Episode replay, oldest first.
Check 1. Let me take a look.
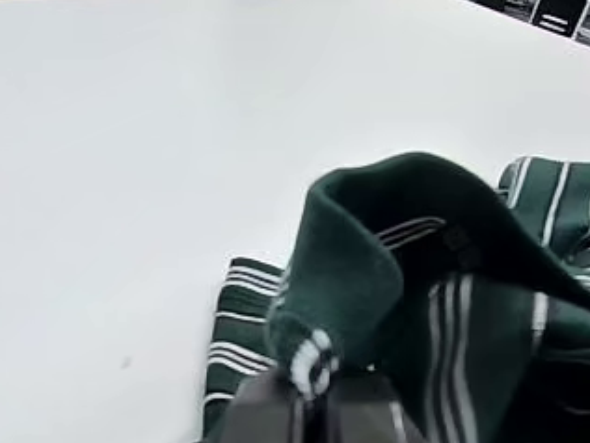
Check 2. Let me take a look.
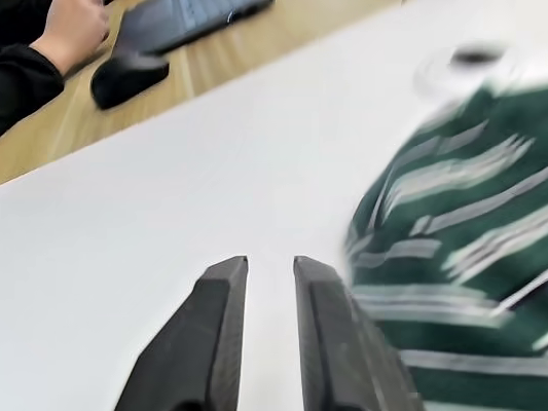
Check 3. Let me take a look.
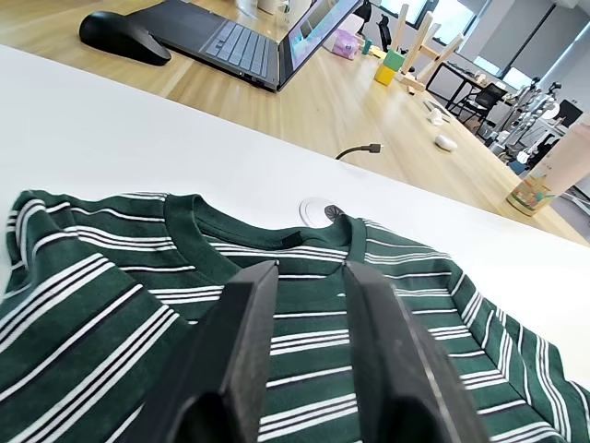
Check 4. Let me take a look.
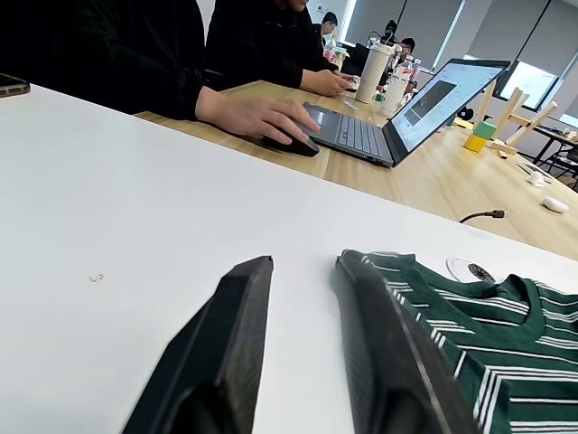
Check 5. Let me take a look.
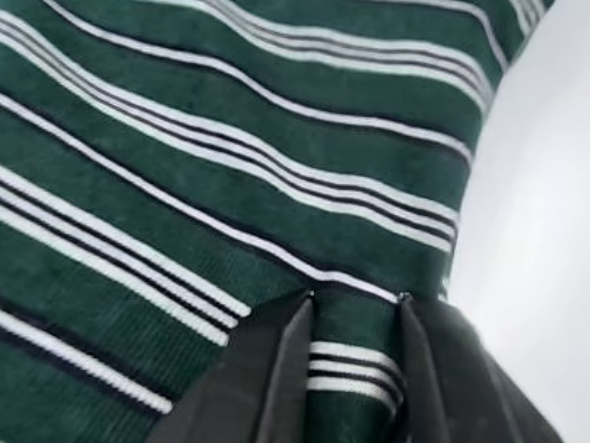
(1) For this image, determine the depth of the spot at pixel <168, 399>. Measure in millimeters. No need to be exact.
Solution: 86 millimetres.
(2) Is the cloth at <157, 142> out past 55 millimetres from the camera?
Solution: Yes.
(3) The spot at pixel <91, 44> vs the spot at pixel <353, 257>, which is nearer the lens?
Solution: The spot at pixel <353, 257>.
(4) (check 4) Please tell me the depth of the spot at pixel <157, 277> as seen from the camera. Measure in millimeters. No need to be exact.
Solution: 189 millimetres.
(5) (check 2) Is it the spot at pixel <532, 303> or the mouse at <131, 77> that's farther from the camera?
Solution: The mouse at <131, 77>.
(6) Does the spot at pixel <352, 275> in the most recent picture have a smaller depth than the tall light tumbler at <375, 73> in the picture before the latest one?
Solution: Yes.
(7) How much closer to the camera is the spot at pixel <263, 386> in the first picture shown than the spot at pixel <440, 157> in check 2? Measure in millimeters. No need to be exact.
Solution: 78 millimetres.
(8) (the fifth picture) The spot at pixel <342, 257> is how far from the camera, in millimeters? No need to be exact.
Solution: 100 millimetres.
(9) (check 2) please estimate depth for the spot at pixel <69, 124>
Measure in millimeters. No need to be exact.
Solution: 367 millimetres.
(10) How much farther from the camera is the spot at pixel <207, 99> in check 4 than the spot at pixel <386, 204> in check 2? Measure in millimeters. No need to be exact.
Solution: 297 millimetres.
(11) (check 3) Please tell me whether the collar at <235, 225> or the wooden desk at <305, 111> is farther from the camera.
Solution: The wooden desk.
